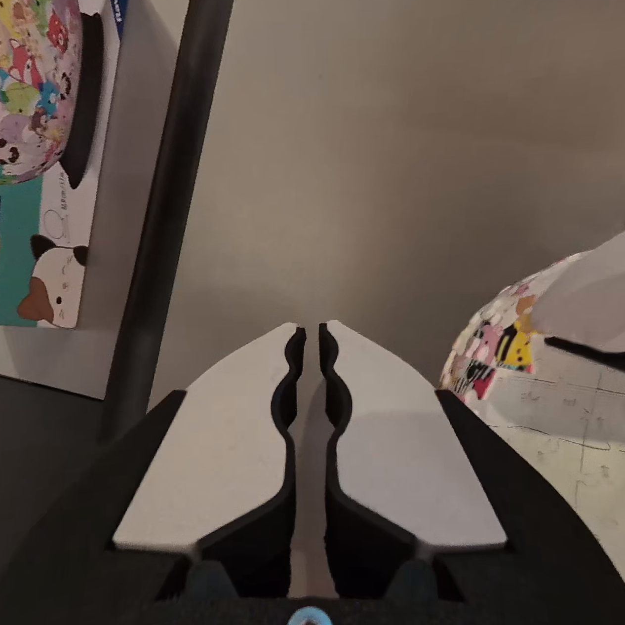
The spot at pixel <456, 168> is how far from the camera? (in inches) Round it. About 8 in from the camera.
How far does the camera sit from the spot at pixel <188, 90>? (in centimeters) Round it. About 22 cm.
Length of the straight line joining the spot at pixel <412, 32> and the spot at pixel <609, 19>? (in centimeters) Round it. My estimate is 9 cm.
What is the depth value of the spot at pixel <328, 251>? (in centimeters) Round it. Approximately 21 cm.
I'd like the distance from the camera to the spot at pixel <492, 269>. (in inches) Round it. That's 8 in.
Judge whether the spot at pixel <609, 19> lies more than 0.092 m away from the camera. Yes.
